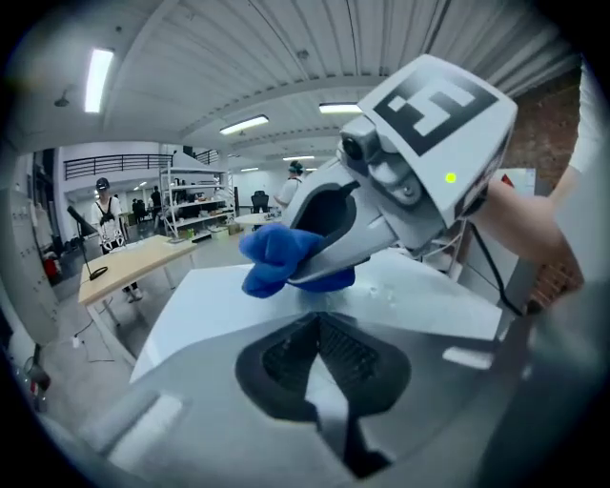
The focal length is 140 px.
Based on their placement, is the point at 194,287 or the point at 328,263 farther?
the point at 194,287

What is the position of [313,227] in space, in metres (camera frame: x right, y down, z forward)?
(0.002, -0.015, 0.153)

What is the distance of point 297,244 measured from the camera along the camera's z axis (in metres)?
0.123

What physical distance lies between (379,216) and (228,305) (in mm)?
196

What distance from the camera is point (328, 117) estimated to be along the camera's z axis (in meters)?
2.516

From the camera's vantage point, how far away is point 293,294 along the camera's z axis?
0.184 m

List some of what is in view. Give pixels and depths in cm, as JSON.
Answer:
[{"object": "cloth", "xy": [285, 259], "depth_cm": 11.6}]

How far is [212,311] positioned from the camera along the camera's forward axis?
0.472 ft

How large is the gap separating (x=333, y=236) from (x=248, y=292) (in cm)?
9.0

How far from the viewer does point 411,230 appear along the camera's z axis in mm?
99

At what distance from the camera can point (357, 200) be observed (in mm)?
117

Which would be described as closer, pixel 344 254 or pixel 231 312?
pixel 344 254

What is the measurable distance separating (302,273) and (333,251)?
35 mm

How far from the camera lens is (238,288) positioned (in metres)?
0.191

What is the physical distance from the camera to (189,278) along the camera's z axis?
195 millimetres

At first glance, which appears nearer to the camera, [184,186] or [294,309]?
[294,309]

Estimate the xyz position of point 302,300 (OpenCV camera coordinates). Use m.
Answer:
(-0.011, 0.076, 0.175)

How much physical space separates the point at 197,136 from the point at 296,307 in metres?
4.354
